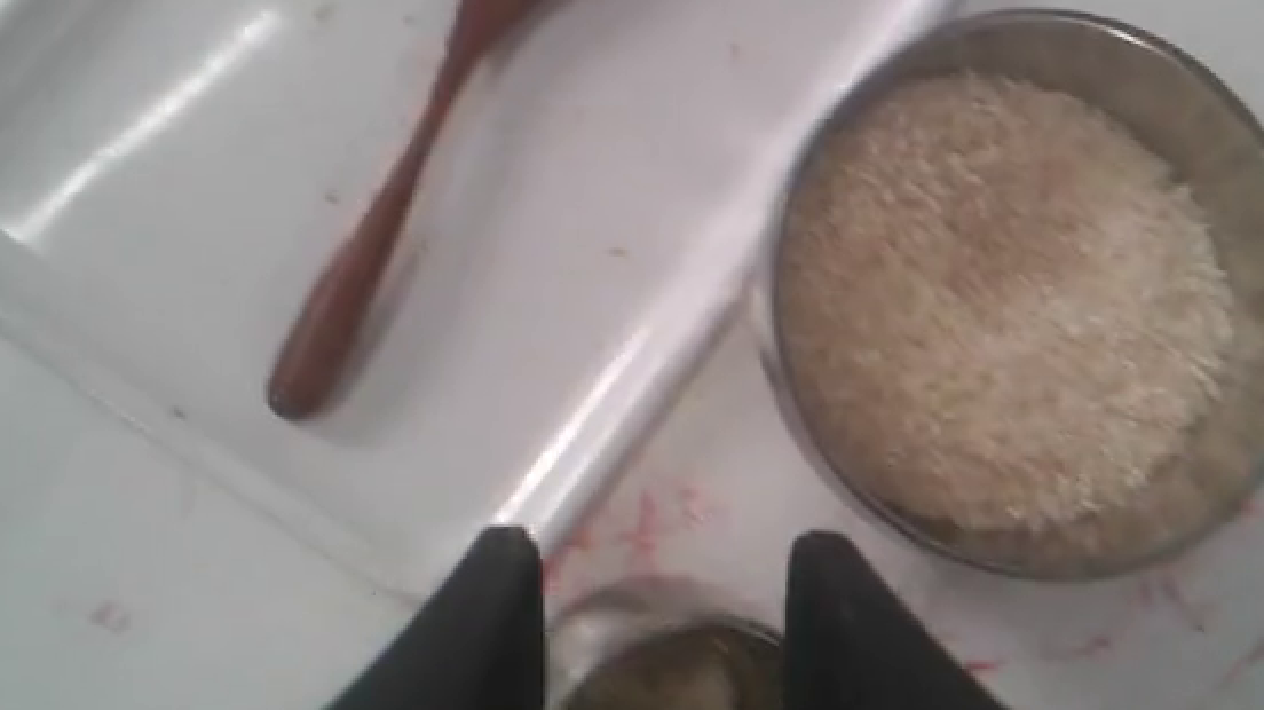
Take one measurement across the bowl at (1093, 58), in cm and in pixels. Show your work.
Real size ≈ 14.0 cm
Edges: (956, 560), (1133, 27)
Size in the image = √((1133 - 956)² + (560 - 27)²) = 562 px
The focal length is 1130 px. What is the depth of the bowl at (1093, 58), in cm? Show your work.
Depth = focal length · real size / size in the image = 1130 · 14.0 / 562 = 28.1 cm
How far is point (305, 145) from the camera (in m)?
0.317
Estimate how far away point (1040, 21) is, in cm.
28.0
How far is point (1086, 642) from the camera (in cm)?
33.4
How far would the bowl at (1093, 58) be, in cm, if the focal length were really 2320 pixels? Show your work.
Depth = focal length · real size / size in the image = 2320 · 14.0 / 562 = 57.8 cm
